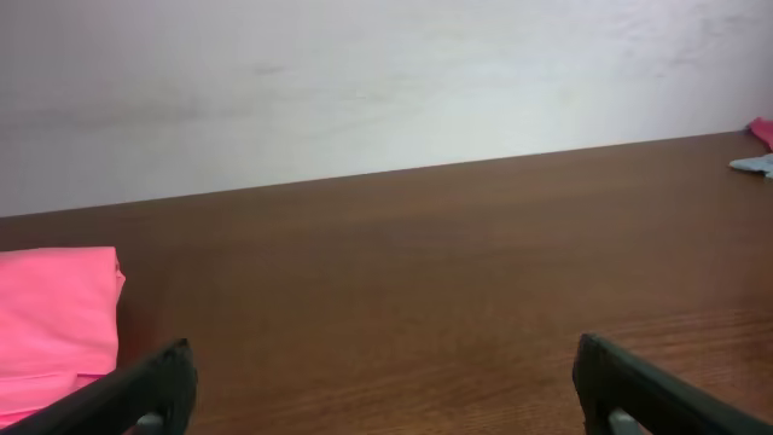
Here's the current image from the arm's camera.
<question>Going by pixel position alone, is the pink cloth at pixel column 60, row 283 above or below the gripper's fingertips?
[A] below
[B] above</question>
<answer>B</answer>
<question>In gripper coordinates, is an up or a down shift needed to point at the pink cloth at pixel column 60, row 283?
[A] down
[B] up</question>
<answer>A</answer>
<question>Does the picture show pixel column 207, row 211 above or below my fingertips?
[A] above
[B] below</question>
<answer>A</answer>
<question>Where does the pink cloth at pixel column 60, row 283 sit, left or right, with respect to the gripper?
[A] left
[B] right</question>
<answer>A</answer>
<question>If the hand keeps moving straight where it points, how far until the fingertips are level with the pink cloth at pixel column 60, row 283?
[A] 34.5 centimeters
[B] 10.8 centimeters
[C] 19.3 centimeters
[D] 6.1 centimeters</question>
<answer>C</answer>
